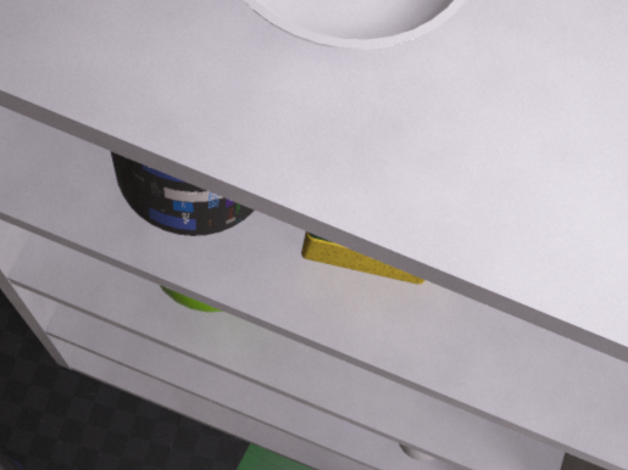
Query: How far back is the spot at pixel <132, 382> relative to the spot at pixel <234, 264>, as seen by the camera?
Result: around 40.3 centimetres
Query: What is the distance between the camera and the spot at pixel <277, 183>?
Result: around 28.3 centimetres
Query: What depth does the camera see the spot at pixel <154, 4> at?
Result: around 29.9 centimetres
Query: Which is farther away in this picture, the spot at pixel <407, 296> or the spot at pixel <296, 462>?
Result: the spot at pixel <296, 462>
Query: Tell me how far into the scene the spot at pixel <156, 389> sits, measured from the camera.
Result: around 82.7 centimetres
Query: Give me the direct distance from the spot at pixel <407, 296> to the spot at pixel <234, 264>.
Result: around 8.2 centimetres
